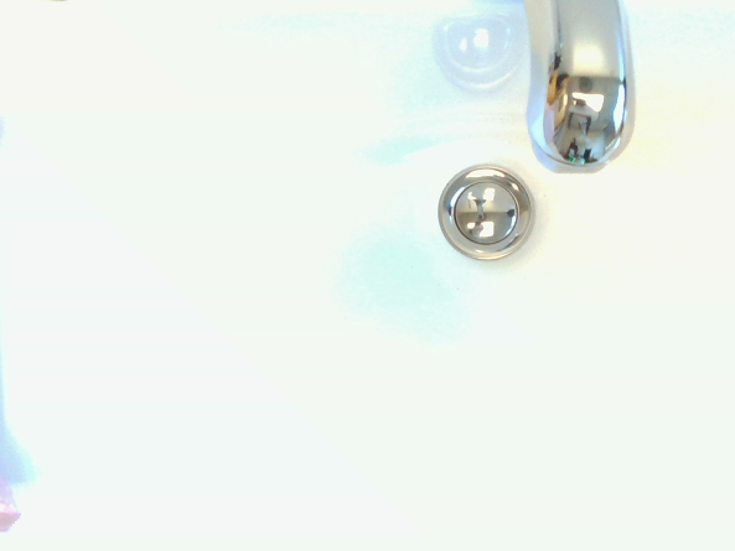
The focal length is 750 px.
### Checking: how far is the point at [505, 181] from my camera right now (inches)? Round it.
19

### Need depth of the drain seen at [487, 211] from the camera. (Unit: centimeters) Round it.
48

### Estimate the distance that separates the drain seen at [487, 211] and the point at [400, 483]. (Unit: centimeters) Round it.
18

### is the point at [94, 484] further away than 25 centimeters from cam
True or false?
True

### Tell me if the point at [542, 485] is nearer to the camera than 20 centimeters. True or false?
False

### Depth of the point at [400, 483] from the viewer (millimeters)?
477

